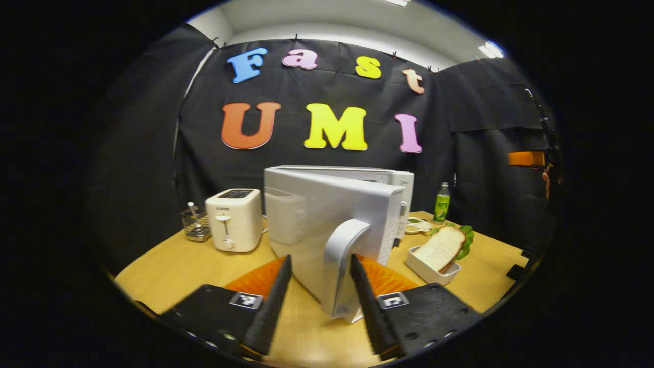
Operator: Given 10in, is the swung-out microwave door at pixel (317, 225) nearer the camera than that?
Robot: yes
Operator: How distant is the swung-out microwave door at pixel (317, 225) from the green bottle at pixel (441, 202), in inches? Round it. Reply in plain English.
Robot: Estimated: 24in.
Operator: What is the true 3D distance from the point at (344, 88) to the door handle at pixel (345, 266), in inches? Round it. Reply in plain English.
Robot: ~38in
